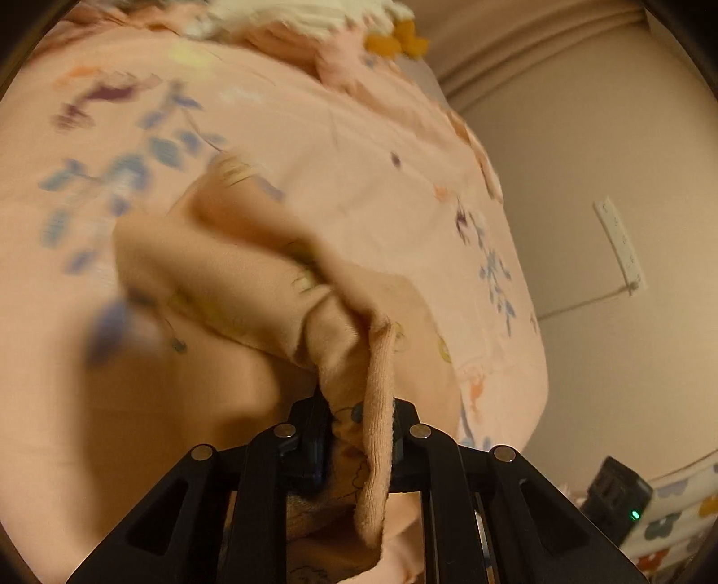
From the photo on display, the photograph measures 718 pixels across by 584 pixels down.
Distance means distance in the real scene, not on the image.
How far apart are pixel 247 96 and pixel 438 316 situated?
1.173 feet

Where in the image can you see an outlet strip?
[621,245]

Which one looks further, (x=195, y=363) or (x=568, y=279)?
(x=568, y=279)

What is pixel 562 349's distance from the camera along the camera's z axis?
922 mm

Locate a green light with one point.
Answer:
(636, 515)

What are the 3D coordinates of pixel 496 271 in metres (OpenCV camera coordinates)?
(0.307, -0.081, 0.556)

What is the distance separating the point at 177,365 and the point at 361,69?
21.96 inches

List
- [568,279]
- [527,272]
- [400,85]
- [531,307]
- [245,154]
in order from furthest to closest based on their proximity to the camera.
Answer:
[527,272] > [568,279] > [531,307] > [400,85] > [245,154]

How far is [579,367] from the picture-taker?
0.855 metres

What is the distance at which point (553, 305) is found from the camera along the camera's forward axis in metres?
0.961

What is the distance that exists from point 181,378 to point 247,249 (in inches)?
2.91

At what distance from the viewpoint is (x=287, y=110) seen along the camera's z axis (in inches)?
10.87

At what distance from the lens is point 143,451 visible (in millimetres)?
92

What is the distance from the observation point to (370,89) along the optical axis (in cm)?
40.3

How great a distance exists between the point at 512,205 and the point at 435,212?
3.142 ft

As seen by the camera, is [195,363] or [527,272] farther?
[527,272]

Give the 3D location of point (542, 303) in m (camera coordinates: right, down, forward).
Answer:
(0.789, -0.017, 1.002)

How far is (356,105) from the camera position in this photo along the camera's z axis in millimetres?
385

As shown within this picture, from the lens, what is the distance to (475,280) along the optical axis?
0.453 metres
